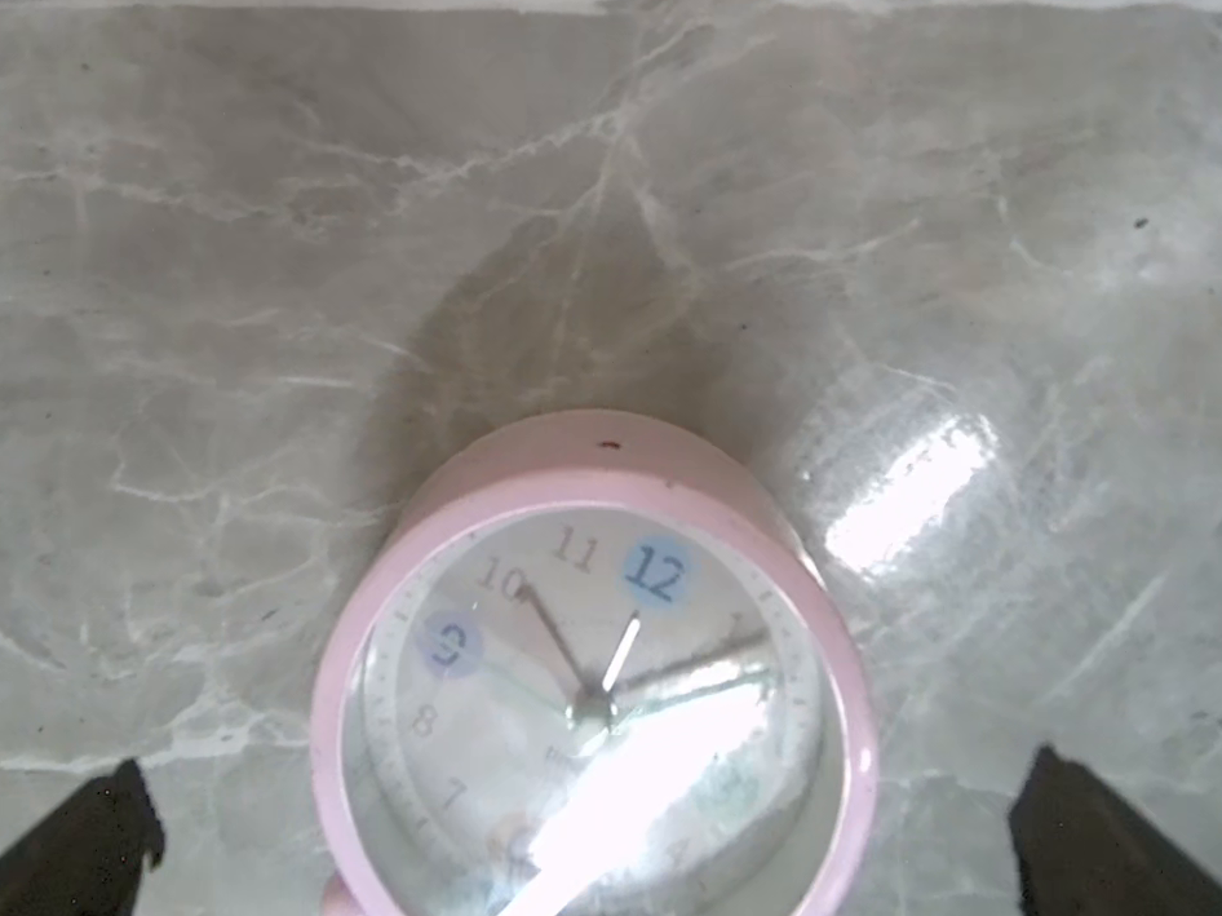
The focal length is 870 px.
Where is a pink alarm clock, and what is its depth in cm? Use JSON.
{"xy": [588, 716], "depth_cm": 14.0}
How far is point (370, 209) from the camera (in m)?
0.155
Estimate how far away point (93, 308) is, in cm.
16.0
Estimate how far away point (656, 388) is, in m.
0.156
